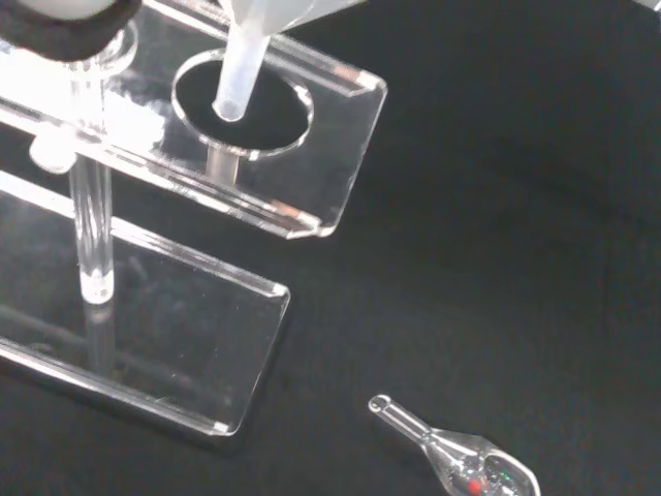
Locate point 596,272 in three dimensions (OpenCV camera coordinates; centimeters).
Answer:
(19.5, 1.7, 47.1)

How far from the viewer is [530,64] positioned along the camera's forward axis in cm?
58.5

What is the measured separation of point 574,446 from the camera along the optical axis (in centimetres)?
39.0

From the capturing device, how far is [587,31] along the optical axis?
643 mm

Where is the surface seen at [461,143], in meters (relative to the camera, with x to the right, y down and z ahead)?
(0.102, -0.085, 0.504)

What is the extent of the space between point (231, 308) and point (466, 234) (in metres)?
0.182

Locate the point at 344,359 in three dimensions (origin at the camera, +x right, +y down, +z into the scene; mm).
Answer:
(7, 66, 376)

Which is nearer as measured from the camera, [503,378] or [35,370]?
[35,370]

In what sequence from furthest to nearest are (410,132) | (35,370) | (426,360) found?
(410,132), (426,360), (35,370)

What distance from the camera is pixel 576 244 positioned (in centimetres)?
48.1

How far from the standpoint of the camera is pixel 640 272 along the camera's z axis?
1.590 ft

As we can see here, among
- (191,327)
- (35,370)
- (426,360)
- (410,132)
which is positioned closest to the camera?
(35,370)

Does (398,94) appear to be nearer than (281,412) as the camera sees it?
No

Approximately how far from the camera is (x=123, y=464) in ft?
1.027

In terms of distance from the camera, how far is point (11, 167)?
0.380m

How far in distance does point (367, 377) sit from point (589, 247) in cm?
22.0

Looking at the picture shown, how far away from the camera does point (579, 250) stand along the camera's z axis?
478 mm

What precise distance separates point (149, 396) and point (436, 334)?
17.8 centimetres

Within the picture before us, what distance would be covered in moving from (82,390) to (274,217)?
7.60 inches

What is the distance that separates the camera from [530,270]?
0.454 m

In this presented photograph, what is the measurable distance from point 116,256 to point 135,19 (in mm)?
185

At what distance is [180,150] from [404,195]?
0.284 metres
